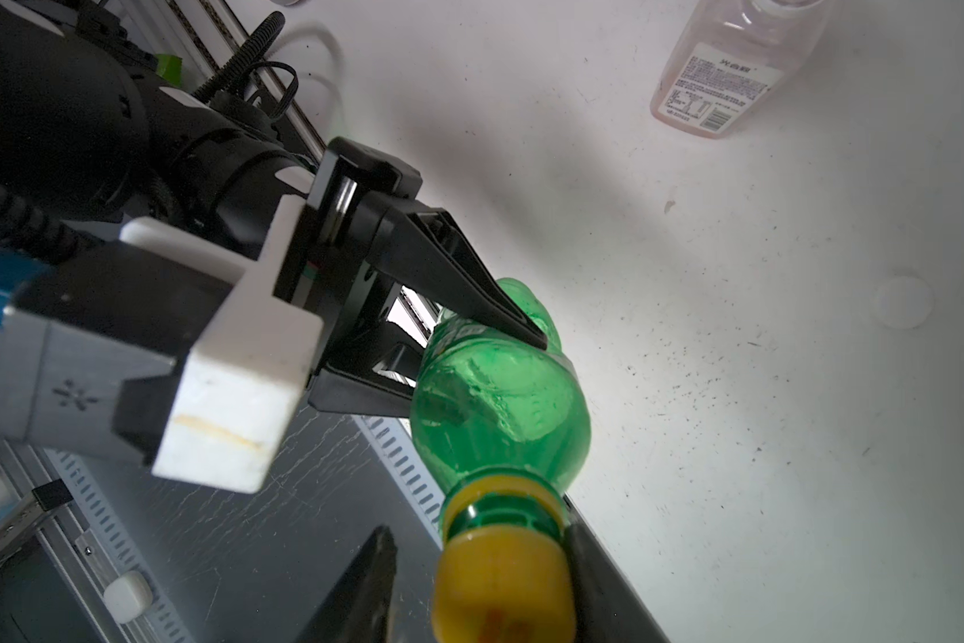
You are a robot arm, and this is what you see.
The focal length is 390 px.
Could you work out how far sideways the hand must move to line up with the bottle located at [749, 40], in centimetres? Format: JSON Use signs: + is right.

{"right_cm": 14.3}

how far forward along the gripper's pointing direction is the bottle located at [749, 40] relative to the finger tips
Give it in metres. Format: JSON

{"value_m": 0.188}

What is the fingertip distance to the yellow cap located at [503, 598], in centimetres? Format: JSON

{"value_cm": 2.4}

